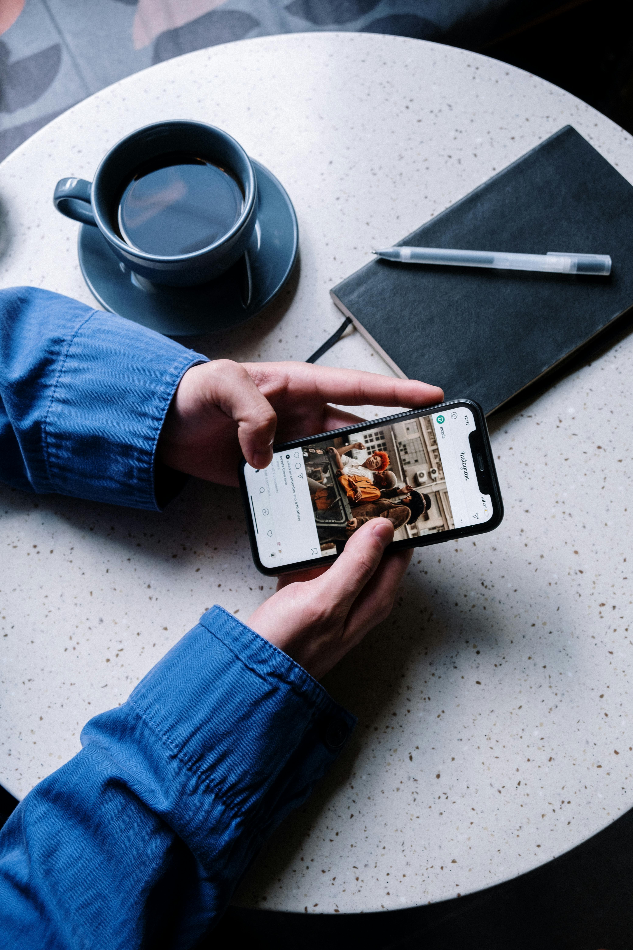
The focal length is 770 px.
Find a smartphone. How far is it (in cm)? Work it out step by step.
Location: (374, 484)
Endpoints: (247, 519), (492, 456)
Size in pixels = sqrt((492 - 247)**2 + (519 - 456)**2) = 253 px
Real size ~ 15.0 cm
Distance from the camera = focal length * real size / size in pixels = 770 * 15.0 / 253 = 45.7 cm
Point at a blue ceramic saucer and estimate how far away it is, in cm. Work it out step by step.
Location: (207, 296)
Endpoints: (99, 302), (298, 245)
Size in pixels = sqrt((298 - 99)**2 + (302 - 245)**2) = 207 px
Real size ~ 13.4 cm
Distance from the camera = focal length * real size / size in pixels = 770 * 13.4 / 207 = 49.8 cm
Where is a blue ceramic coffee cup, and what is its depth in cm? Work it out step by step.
Location: (159, 151)
Endpoints: (55, 189), (256, 210)
Size in pixels = sqrt((256 - 55)**2 + (210 - 189)**2) = 202 px
Real size ~ 11.9 cm
Distance from the camera = focal length * real size / size in pixels = 770 * 11.9 / 202 = 45.4 cm
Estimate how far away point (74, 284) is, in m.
0.514
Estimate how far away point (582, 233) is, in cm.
50.5
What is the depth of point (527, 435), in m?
0.490
